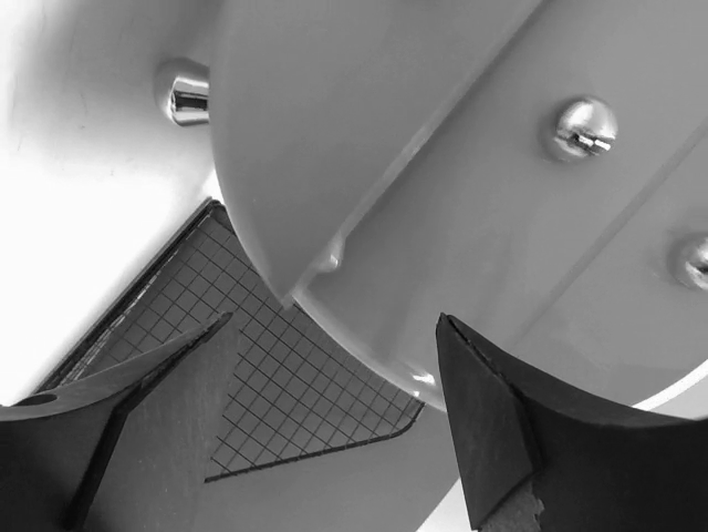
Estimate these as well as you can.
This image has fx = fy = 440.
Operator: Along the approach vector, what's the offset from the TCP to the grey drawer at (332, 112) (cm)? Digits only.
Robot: 4
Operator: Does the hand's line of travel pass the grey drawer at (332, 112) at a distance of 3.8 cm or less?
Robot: no
